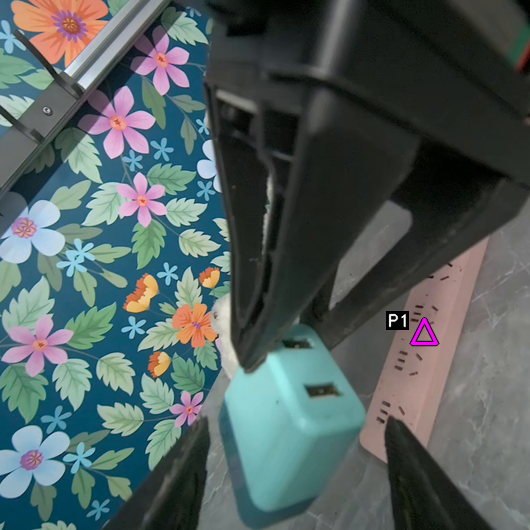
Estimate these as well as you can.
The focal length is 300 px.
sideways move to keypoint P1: Right by 10.6cm.
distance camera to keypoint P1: 25.5cm.
